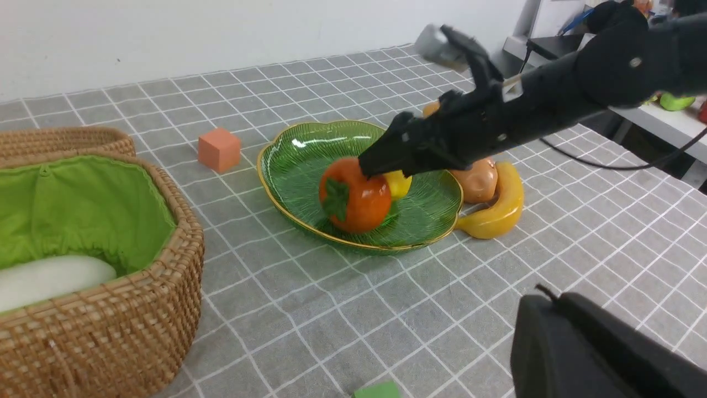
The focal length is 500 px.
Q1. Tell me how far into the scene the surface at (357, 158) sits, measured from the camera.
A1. approx. 56.6 cm

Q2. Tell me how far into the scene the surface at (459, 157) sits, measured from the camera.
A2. approx. 46.3 cm

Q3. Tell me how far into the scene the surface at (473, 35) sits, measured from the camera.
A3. approx. 132.1 cm

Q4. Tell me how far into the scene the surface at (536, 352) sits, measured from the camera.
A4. approx. 9.7 cm

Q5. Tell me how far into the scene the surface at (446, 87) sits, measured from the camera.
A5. approx. 105.6 cm

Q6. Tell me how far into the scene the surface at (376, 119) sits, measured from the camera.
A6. approx. 86.6 cm

